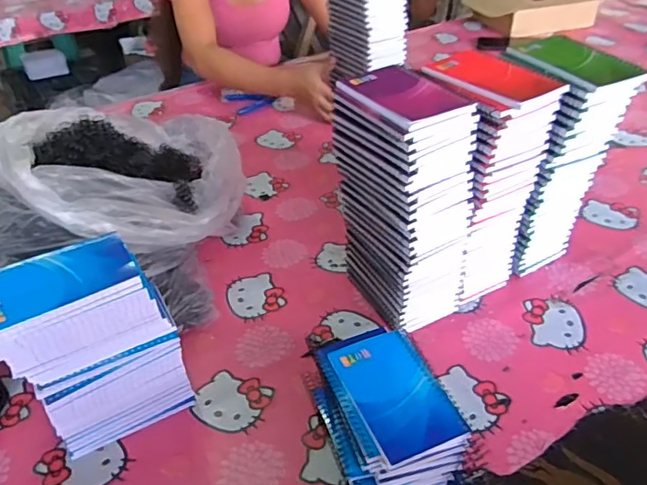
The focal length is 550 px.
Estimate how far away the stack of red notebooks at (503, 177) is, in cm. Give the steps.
Edges: (460, 51), (499, 288)
True size ≈ 29.2 cm
Apparent size = √((499 - 460)² + (288 - 51)²) = 240 px
Distance = focal length × true size / apparent size = 550 × 29.2 / 240 = 66.9 cm
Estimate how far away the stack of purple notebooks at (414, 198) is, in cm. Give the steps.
Edges: (411, 70), (392, 328)
True size ≈ 30.8 cm
Apparent size = √((411 - 392)² + (328 - 70)²) = 259 px
Distance = focal length × true size / apparent size = 550 × 30.8 / 259 = 65.4 cm
